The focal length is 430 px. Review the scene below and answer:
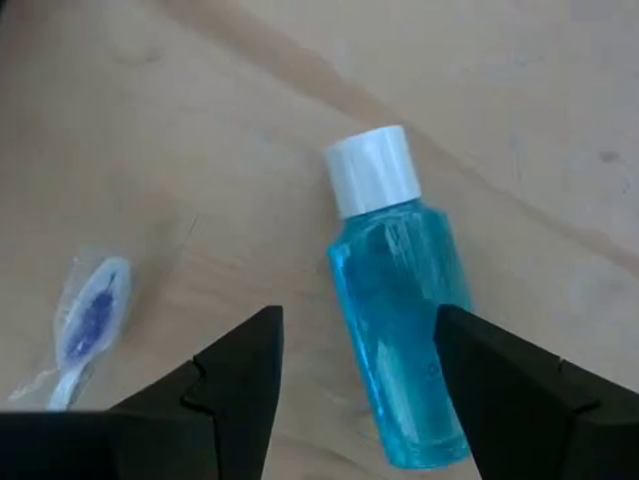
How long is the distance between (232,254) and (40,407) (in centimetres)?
8.2

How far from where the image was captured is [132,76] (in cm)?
13.1

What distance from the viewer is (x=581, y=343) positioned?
13.0 centimetres

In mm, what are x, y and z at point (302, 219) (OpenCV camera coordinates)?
(-5, -6, 132)

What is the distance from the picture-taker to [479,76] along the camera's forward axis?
12.7 cm

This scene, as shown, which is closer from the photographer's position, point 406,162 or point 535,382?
point 535,382

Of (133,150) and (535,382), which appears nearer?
(535,382)

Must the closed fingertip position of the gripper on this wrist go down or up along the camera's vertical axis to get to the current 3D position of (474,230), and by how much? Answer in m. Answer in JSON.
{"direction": "up", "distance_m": 0.023}

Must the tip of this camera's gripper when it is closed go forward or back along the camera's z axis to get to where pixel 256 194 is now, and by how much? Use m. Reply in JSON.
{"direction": "forward", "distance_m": 0.023}

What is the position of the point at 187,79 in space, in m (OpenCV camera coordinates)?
(-0.040, -0.049, 0.131)

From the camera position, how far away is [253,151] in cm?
13.1

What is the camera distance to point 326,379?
0.135m

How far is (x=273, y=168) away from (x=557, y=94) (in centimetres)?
8.6

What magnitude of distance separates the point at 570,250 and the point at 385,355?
0.212 ft

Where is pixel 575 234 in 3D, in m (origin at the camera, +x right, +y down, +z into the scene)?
(0.077, -0.002, 0.128)

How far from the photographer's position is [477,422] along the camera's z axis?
0.278ft

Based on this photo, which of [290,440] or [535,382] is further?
[290,440]

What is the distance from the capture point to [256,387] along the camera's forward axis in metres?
0.079

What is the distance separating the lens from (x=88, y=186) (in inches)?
5.29

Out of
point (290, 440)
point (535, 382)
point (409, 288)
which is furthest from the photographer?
point (290, 440)

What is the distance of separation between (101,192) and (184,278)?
3.7cm

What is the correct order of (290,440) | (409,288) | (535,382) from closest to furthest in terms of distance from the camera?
(535,382) < (409,288) < (290,440)

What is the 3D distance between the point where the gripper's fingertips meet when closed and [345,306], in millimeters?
15

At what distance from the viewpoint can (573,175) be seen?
0.127 meters

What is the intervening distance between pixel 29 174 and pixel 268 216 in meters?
0.077

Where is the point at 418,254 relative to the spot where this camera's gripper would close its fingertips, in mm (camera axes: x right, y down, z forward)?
(17, -16, 7)
